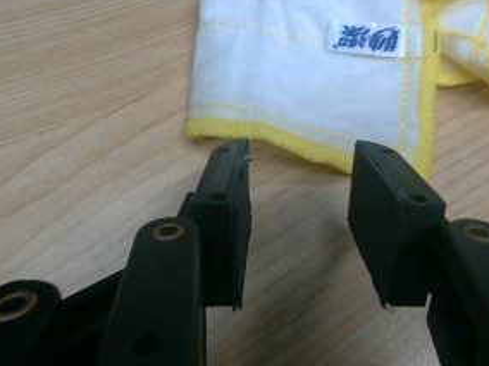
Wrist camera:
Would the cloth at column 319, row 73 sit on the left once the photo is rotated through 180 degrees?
yes

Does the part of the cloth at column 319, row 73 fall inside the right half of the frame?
yes

